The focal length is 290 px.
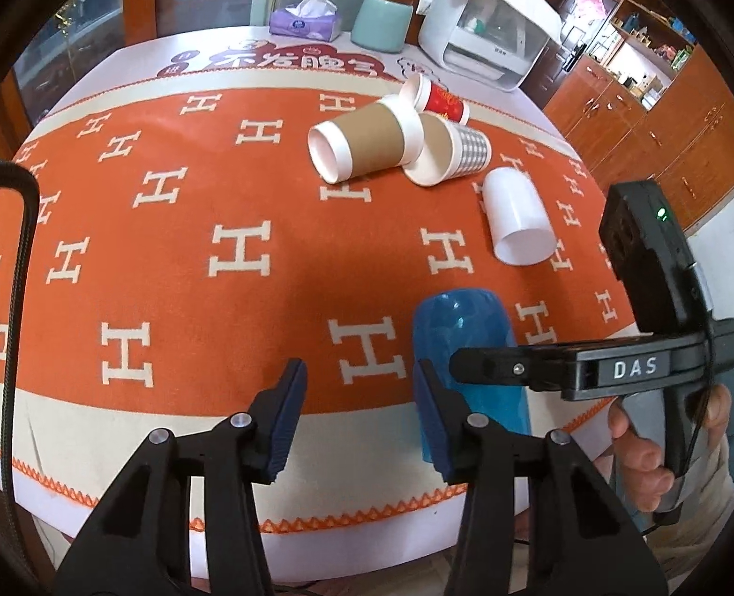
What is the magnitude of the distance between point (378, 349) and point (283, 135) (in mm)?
235

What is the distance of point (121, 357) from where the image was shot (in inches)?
5.70

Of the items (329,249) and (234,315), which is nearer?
(234,315)

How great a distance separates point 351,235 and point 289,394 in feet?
0.524

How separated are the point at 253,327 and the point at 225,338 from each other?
0.021 metres

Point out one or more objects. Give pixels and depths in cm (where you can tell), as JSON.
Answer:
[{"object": "checked cup", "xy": [453, 148], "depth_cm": 22.5}, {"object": "red cup", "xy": [434, 99], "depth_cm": 27.6}, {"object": "blue cup", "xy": [467, 339], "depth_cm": 16.1}, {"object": "white cup", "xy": [518, 218], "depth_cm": 22.8}, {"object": "white appliance", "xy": [486, 35]}, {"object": "brown paper cup", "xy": [363, 138], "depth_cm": 21.0}]

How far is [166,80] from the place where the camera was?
0.860ft

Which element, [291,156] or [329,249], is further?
[291,156]

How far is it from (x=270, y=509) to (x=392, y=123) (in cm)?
30.4

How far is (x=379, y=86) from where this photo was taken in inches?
13.99

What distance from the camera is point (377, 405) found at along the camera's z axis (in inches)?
7.30

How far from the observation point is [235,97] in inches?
10.68

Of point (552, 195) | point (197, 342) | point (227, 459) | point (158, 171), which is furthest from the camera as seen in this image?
point (552, 195)

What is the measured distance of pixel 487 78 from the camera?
50.3 cm

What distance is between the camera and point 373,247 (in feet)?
0.764

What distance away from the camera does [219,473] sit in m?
0.055

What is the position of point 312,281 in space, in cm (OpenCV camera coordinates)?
(-4.0, -1.2, 20.8)

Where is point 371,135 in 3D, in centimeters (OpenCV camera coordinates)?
(0.4, -13.5, 21.2)
